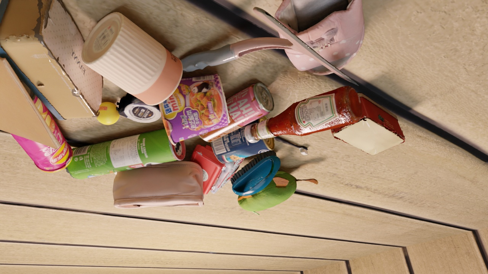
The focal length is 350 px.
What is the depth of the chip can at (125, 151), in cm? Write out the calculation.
Edges: (65, 168), (185, 144)
Actual span across the line of sight ~ 24.9 cm
Span in pixels = sqrt((185 - 65)**2 + (168 - 144)**2) = 122 px
Distance from the camera = focal length * actual span / span in pixels = 350 * 24.9 / 122 = 71.4 cm
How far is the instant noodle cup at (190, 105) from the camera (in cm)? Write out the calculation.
Edges: (161, 116), (224, 95)
Actual span across the line of sight ~ 10.7 cm
Span in pixels = sqrt((224 - 161)**2 + (116 - 95)**2) = 66 px
Distance from the camera = focal length * actual span / span in pixels = 350 * 10.7 / 66 = 56.7 cm
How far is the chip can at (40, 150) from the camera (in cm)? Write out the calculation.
Edges: (34, 96), (59, 170)
Actual span across the line of sight ~ 13.7 cm
Span in pixels = sqrt((59 - 34)**2 + (170 - 96)**2) = 78 px
Distance from the camera = focal length * actual span / span in pixels = 350 * 13.7 / 78 = 61.5 cm
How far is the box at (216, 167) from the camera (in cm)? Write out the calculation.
Edges: (191, 155), (235, 172)
Actual span across the line of sight ~ 11.2 cm
Span in pixels = sqrt((235 - 191)**2 + (172 - 155)**2) = 47 px
Distance from the camera = focal length * actual span / span in pixels = 350 * 11.2 / 47 = 83.4 cm
